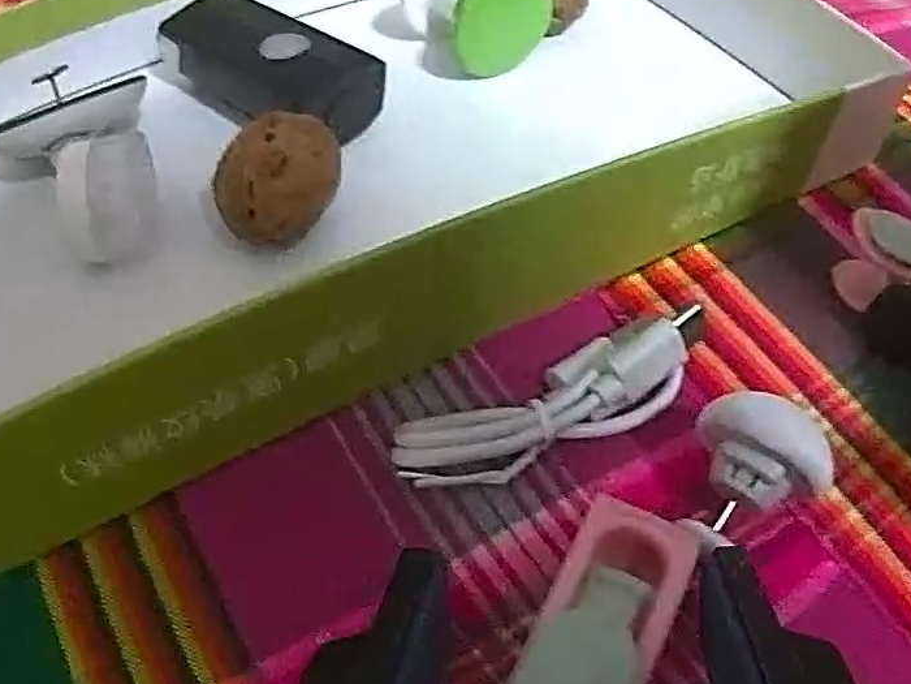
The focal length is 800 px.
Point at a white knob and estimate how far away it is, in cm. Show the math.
Location: (767, 452)
Edges: (710, 463), (824, 429)
Span in the image = sqrt((824 - 710)^2 + (463 - 429)^2) = 119 px
True span ≈ 2.0 cm
Depth = focal length * true span / span in the image = 800 * 2.0 / 119 = 13.4 cm
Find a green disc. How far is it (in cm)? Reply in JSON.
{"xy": [506, 25], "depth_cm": 20.6}
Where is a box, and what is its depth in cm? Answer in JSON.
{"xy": [362, 314], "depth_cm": 12.8}
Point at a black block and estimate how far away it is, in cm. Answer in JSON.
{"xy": [270, 67], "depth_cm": 17.3}
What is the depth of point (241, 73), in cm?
17.4
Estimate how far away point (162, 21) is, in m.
0.182
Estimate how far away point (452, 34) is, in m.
0.198
